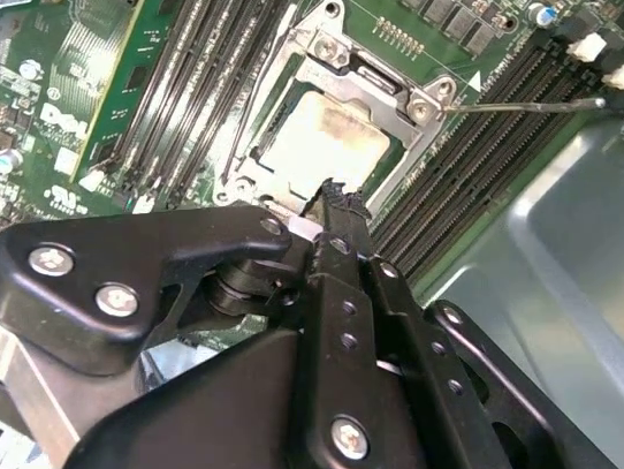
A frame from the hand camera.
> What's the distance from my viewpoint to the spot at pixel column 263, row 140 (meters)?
0.196
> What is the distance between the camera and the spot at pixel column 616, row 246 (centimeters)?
16.6
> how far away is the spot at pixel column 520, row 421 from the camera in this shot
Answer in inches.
3.8
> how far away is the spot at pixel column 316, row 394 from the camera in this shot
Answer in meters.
0.066
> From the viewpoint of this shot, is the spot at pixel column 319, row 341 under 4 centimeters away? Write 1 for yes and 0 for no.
0
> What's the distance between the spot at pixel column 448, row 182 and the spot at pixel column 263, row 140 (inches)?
3.4
